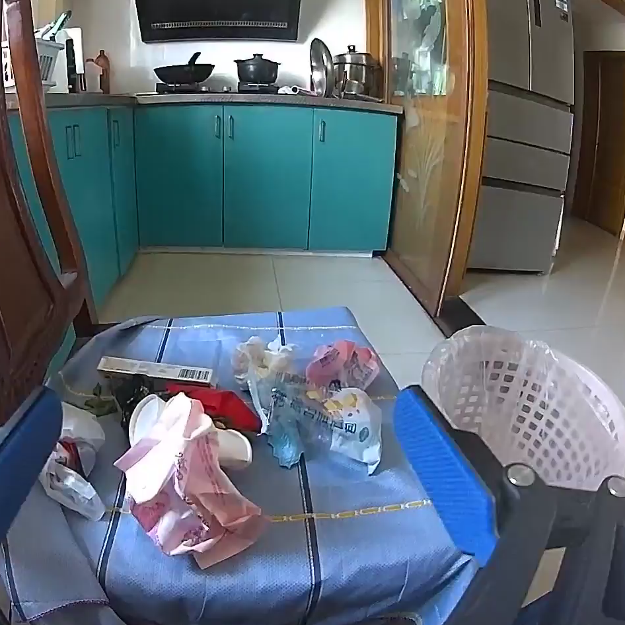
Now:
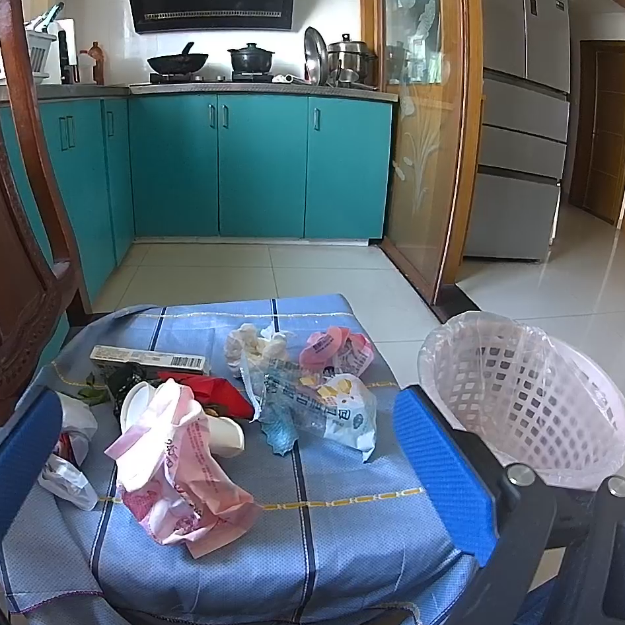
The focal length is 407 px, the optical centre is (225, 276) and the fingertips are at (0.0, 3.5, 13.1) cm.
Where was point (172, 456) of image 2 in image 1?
[182, 468]
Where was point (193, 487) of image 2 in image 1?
[202, 499]
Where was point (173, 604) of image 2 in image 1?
[179, 613]
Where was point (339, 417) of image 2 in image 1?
[346, 430]
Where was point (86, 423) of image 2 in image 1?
[93, 434]
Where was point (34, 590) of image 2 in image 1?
[41, 599]
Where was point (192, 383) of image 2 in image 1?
[201, 396]
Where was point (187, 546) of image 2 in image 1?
[194, 556]
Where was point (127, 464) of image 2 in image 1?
[136, 476]
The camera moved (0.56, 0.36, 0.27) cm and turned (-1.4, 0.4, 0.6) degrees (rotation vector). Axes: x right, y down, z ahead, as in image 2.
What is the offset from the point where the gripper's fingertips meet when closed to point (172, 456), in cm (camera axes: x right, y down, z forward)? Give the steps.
Match in image 1: (182, 468)
Lens distortion: noticeable, but triangulation still works here
Corrected for the turn = (182, 468) rotated by (1.4, -0.4, -0.6) degrees = (182, 457)
Shift in x = 182 − 172 = 10 px
Pixels from centre = 182 − 225 = -43 px
Depth = (focal length × move right − pixels from centre × move ahead) / shift = (407 × 0.56 − (-43) × 0.27) / 10 = (227.92 − (-11.61)) / 10 = 239.53 / 10 = 24.0 cm
Right of the camera ≈ -3.4 cm
Down from the camera ≈ 11.5 cm
Offset = (right, down, depth) − fingertips = (-3.4, 11.5, 24.0) − (0.0, 3.5, 13.1) = (-3.4, 8.0, 10.9) cm
Between the fingers? no
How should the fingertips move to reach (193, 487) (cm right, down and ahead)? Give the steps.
Match in image 1: (202, 499)
Lens distortion: too large to triangulate
Depth ≈ 23.9 cm
Right of the camera ≈ -2.1 cm
Down from the camera ≈ 13.8 cm
Offset = (right, down, depth) − fingertips = (-2.1, 13.8, 23.9) − (0.0, 3.5, 13.1) = (-2.1, 10.3, 10.8) cm
Between the fingers? no
